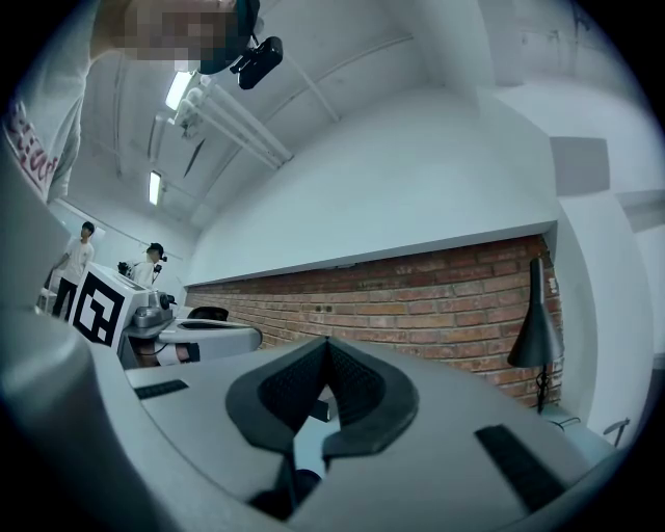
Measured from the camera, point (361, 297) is 0.75 meters away.
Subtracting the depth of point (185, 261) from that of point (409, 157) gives -2.54 meters.
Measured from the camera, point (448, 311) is 0.53 meters away.
